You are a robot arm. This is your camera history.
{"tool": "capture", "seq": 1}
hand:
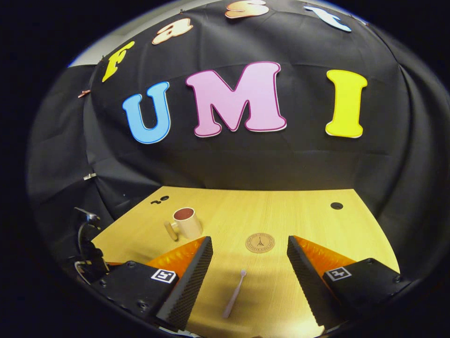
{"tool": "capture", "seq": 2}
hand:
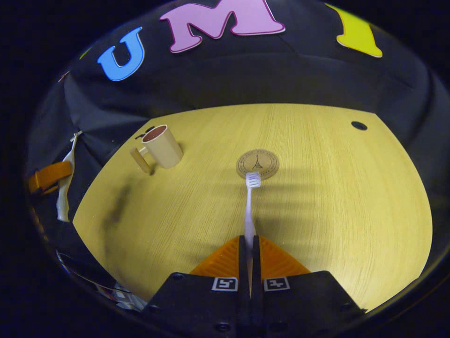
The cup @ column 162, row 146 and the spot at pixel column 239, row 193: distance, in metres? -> 0.218 m.
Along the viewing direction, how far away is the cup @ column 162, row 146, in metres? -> 0.336 m.
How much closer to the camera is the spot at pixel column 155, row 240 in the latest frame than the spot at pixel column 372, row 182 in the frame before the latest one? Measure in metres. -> 0.209 m.
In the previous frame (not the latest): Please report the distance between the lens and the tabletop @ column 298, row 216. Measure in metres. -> 0.467 m.
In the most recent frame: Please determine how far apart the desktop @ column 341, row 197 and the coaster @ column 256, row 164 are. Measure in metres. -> 0.187 m.
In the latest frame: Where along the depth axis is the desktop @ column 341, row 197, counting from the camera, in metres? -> 0.205 m.
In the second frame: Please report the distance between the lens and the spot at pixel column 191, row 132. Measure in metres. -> 0.479 m.
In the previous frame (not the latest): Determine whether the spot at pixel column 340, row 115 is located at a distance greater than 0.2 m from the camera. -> Yes.
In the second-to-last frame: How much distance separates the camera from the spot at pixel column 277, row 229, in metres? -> 0.429 m.
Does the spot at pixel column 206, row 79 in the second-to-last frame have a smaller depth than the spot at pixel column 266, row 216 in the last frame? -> No.
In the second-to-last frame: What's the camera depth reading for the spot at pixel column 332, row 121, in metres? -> 0.423 m.
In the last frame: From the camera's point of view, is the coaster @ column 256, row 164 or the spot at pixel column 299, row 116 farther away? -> The spot at pixel column 299, row 116.
